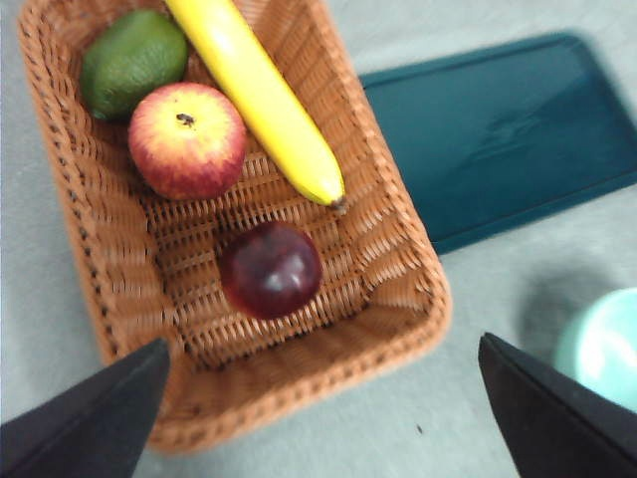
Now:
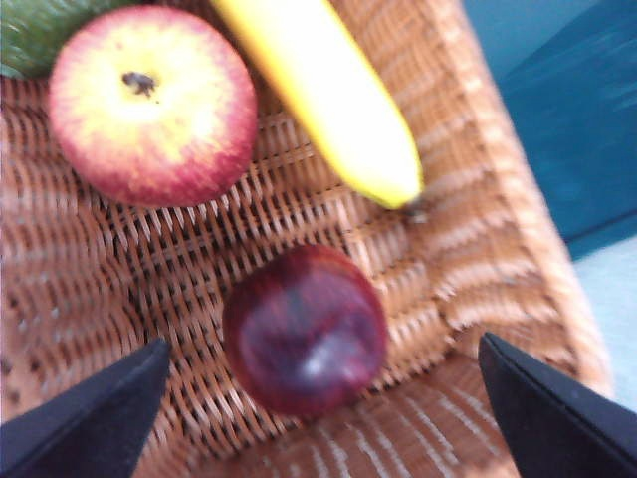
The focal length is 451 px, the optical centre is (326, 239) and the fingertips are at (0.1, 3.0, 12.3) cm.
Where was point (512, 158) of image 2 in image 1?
[392, 174]
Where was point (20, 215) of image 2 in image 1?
[101, 196]
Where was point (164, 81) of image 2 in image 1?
[199, 119]
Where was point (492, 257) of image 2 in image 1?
[385, 234]
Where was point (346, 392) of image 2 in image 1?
[296, 296]
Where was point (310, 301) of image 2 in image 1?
[275, 239]
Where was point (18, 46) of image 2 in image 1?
[108, 101]
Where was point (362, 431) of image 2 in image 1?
[306, 347]
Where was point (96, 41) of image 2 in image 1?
[162, 97]
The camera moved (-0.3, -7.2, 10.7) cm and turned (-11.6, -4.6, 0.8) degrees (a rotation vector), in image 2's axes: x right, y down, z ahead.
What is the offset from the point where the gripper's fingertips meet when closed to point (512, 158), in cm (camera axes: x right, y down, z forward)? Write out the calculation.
In image 1: (392, 174)
Lens distortion: small
Corrected for the turn = (392, 174) rotated by (11.6, 4.6, -0.8) degrees = (432, 73)
Disparity in y = 73 - 158 = -85 px
Pixels from centre = 73 - 239 = -166 px
Depth = (focal length * move down - pixels from centre * move ahead) / disparity = (451 * (-7.2) - (-166) * 10.7) / (-85) = (-3247.2 - (-1776.2)) / (-85) = -1471 / (-85) = 17.3 cm
Right of the camera = (x - centre x) * depth / focal length = (512 - 326) * 17.3 / 451 = 7.1 cm
Down from the camera = (y - centre y) * depth / focal length = (158 - 239) * 17.3 / 451 = -3.1 cm
Offset = (right, down, depth) - fingertips = (7.1, -3.1, 17.3) - (0.1, 3.0, 12.3) = (7.0, -6.1, 5.0) cm
Between the fingers? no
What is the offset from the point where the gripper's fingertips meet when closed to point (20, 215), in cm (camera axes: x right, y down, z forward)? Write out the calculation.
In image 1: (101, 196)
Lens distortion: small
Corrected for the turn = (101, 196) rotated by (11.6, 4.6, -0.8) degrees = (136, 107)
Disparity in x = 136 - 20 = 116 px
Pixels from centre = 136 - 326 = -190 px
Depth = (focal length * move right - pixels from centre * move ahead) / disparity = (451 * (-0.3) - (-190) * 10.7) / 116 = (-135.3 - (-2033)) / 116 = 1897.7 / 116 = 16.4 cm
Right of the camera = (x - centre x) * depth / focal length = (20 - 326) * 16.4 / 451 = -11.1 cm
Down from the camera = (y - centre y) * depth / focal length = (215 - 239) * 16.4 / 451 = -0.9 cm
Offset = (right, down, depth) - fingertips = (-11.1, -0.9, 16.4) - (0.1, 3.0, 12.3) = (-11.2, -3.9, 4.1) cm
Between the fingers? no
